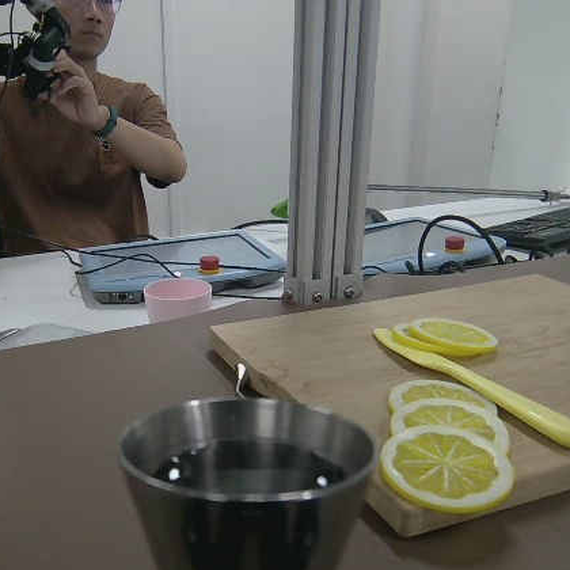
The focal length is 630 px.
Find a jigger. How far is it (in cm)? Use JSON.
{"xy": [196, 458], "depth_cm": 12.8}
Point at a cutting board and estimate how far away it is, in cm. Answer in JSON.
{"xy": [561, 353], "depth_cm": 42.2}
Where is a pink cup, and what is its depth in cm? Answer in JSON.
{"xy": [171, 297], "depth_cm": 72.6}
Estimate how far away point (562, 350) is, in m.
0.427
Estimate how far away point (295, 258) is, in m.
0.551
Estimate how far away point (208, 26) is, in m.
2.350
